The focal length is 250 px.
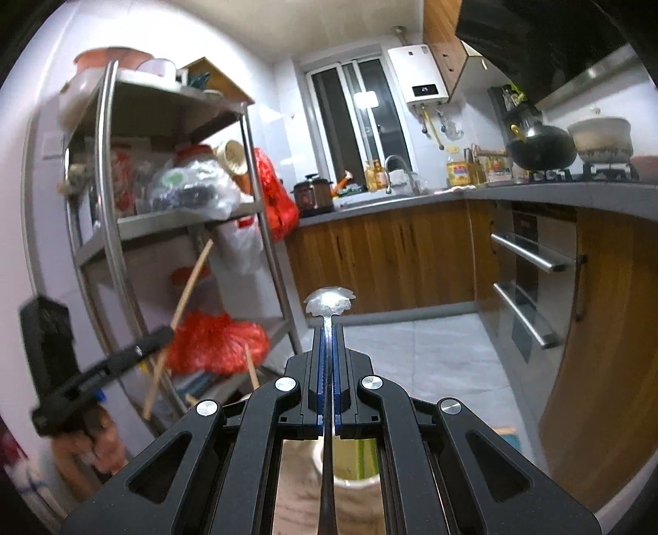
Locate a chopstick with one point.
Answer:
(251, 371)

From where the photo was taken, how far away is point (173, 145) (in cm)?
81.2

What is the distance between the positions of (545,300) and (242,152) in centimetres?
150.9

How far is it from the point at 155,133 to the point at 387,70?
2.050 m

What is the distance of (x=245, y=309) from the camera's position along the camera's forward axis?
122.0cm

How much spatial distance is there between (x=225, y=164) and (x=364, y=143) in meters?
1.339

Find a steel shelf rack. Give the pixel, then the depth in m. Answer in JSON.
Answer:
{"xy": [123, 231], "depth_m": 0.352}

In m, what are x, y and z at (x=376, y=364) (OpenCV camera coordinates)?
(0.249, 0.486, 1.264)

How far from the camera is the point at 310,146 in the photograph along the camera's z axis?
1882mm

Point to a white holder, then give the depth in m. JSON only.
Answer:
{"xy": [350, 486], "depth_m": 0.147}

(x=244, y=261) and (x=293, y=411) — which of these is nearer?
(x=293, y=411)

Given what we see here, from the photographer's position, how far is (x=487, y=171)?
4.554 feet

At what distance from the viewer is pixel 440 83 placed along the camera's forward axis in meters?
1.395

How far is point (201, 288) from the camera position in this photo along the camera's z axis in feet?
2.635

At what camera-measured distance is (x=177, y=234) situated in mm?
859

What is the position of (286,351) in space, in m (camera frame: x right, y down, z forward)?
(-0.249, 0.463, 1.411)

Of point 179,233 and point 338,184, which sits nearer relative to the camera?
point 179,233

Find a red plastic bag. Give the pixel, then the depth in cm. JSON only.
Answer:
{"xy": [214, 342], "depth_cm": 61.5}

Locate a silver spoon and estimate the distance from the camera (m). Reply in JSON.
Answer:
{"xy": [329, 299], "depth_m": 0.131}

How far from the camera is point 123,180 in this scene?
0.459 metres

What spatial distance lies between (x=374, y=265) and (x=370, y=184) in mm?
799

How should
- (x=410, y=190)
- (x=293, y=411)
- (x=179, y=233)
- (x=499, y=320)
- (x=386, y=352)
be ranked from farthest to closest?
(x=410, y=190), (x=386, y=352), (x=499, y=320), (x=179, y=233), (x=293, y=411)
